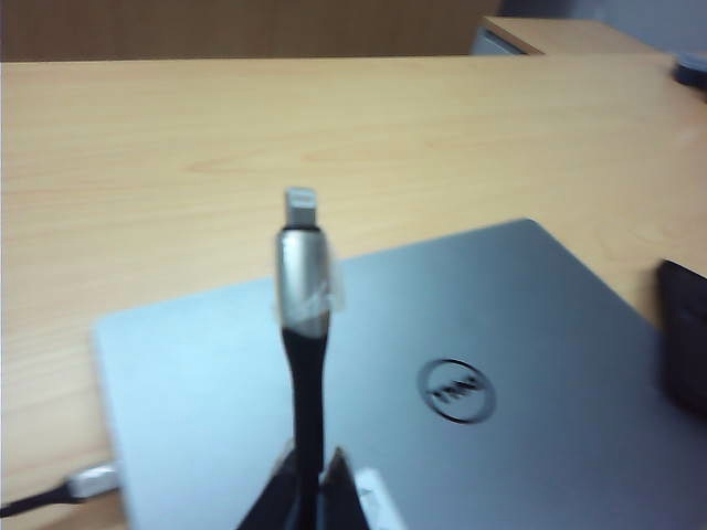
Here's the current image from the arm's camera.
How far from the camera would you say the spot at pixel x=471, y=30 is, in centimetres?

220.2 centimetres.

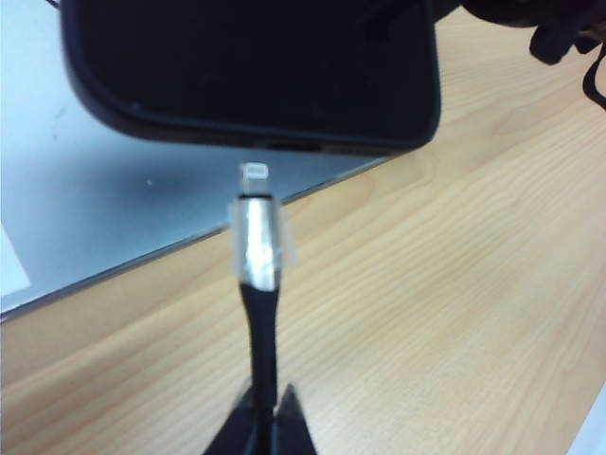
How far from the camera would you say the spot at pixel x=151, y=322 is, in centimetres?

16.1 centimetres.

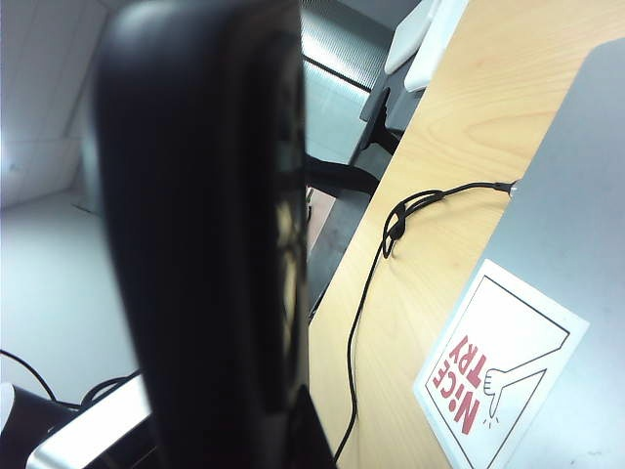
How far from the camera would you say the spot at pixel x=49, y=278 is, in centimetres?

341.1 centimetres.

